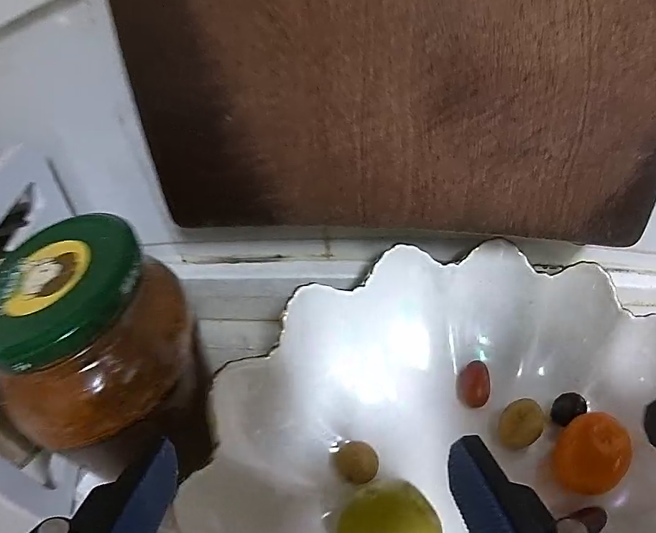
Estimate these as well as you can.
| the scalloped white dish at column 389, row 312 to the small tan fruit at column 521, row 423 dist (cm) | 9.6 |
| depth of the small tan fruit at column 521, row 423 (cm) | 21.0 |
| the point at column 648, row 297 distance from viewpoint (cm) | 25.7 |
| the point at column 8, row 447 z-depth (cm) | 16.6 |
| deeper object, the scalloped white dish at column 389, row 312 vs the green fruit at column 388, row 529 | scalloped white dish |
| the green fruit at column 388, row 529 distance from the point at column 8, row 447 (cm) | 18.8 |
| camera depth of the point at column 101, row 58 (cm) | 19.9 |
| farther from lens, the point at column 111, row 169 or the point at column 200, row 167 | point at column 111, row 169 |
